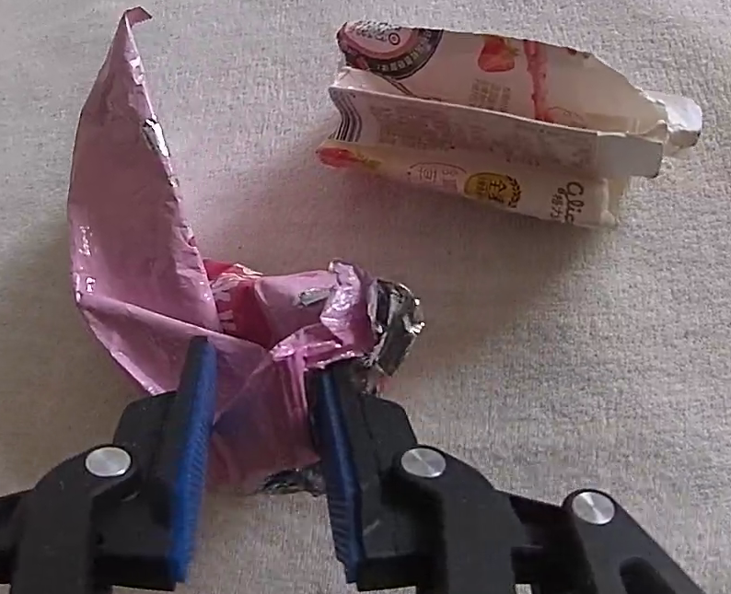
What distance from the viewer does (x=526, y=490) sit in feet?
0.446

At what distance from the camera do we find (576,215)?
0.139 m

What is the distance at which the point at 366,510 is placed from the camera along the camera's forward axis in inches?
2.98

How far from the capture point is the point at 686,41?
0.168 metres

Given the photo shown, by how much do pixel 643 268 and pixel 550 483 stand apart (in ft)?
0.210

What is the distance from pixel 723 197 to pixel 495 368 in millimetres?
90

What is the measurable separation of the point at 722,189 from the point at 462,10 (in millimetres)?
114

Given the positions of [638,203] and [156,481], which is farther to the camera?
[638,203]

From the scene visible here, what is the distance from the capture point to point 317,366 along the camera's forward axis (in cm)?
10.5

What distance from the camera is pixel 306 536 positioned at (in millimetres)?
142

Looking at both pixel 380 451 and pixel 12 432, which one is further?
pixel 12 432

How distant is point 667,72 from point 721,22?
4.1 cm

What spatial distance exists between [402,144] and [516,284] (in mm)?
50

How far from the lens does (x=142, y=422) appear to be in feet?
0.289

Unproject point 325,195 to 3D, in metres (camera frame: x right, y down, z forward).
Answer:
(-0.012, -0.032, 0.176)

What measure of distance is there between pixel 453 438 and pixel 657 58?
0.144 metres

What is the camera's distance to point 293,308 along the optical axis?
0.387ft

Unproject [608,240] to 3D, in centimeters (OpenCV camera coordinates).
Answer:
(7.1, -1.4, 15.3)

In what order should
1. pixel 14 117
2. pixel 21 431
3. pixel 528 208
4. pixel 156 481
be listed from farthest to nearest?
pixel 14 117, pixel 21 431, pixel 528 208, pixel 156 481

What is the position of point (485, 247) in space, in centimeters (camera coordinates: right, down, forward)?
(3.5, -1.3, 16.0)

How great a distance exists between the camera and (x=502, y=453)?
14.1 cm

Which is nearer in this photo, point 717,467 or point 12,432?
point 717,467

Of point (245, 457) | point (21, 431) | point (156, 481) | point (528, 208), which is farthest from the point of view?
point (21, 431)
